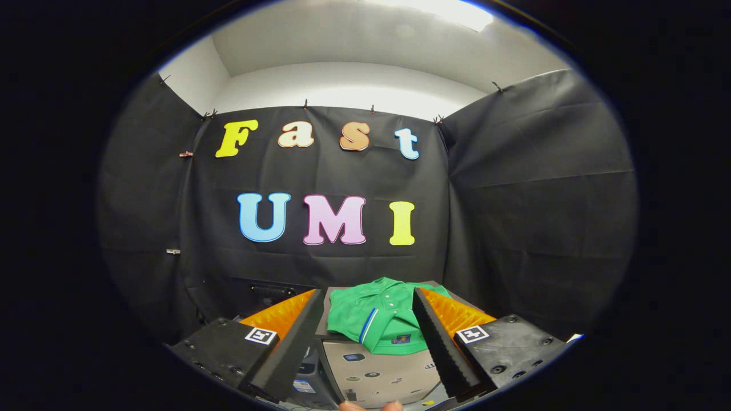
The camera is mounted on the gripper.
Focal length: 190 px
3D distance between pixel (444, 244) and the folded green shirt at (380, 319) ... 90.3 centimetres.
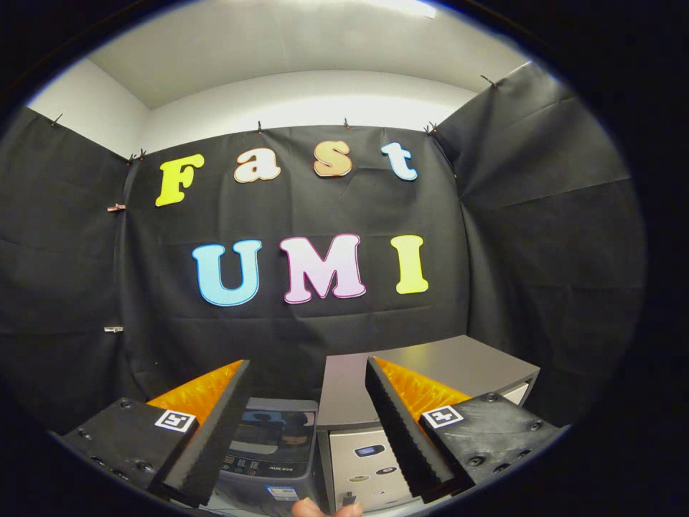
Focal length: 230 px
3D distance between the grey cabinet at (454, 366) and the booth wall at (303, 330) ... 67.7 centimetres.
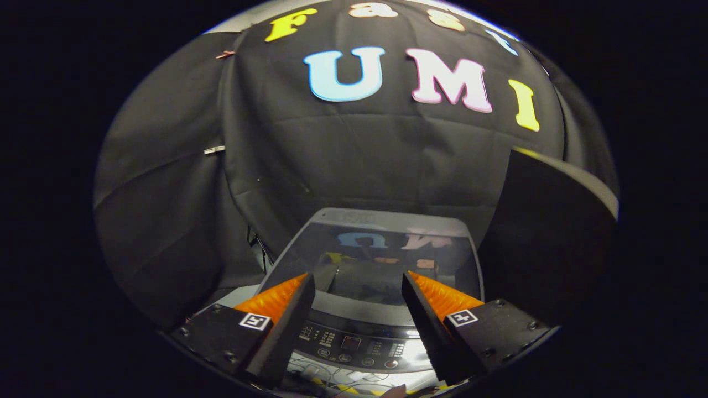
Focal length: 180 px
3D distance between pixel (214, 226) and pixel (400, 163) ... 95.3 centimetres.
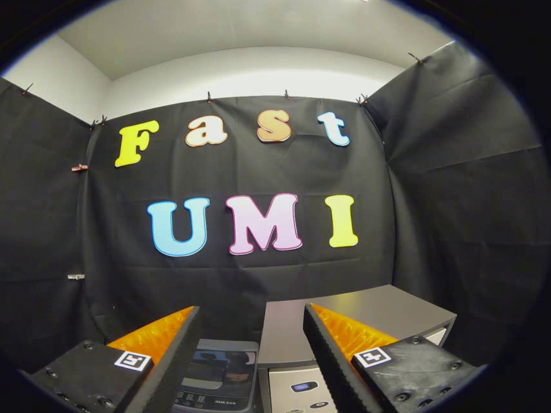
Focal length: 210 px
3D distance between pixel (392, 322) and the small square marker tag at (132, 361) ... 44.7 centimetres.
